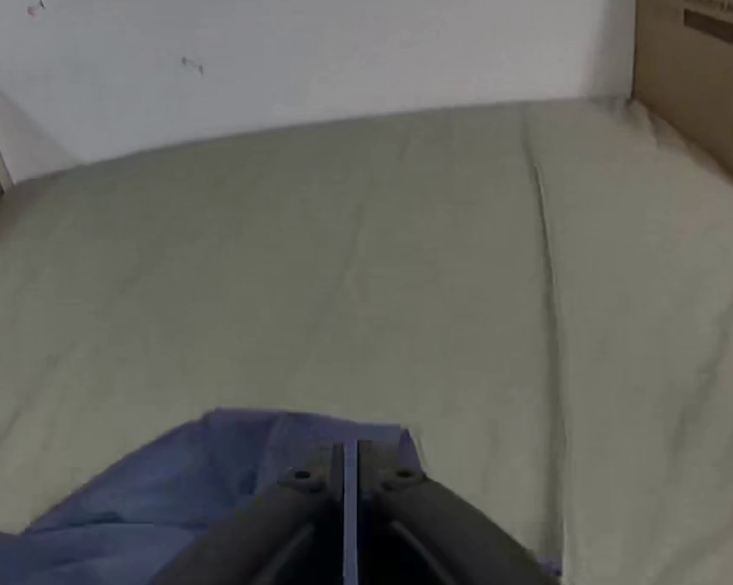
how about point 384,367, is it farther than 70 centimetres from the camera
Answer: No.
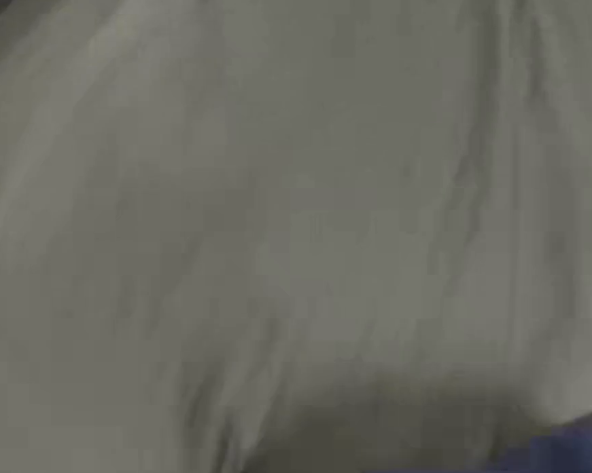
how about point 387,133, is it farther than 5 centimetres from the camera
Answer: Yes.
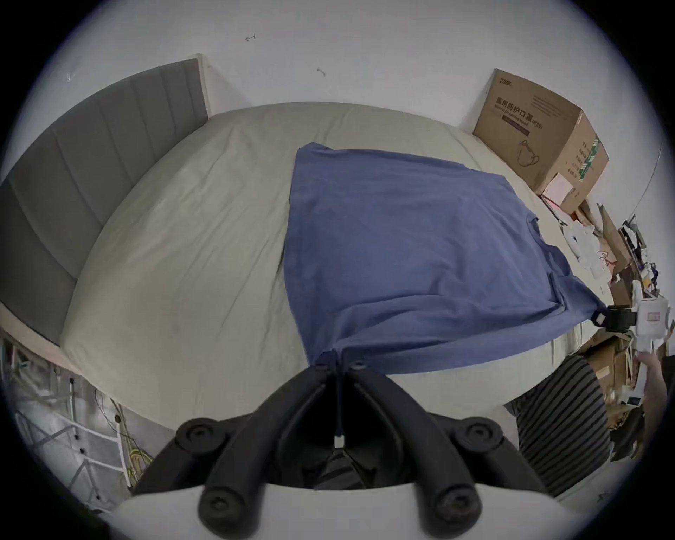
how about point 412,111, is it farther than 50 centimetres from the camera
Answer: Yes.
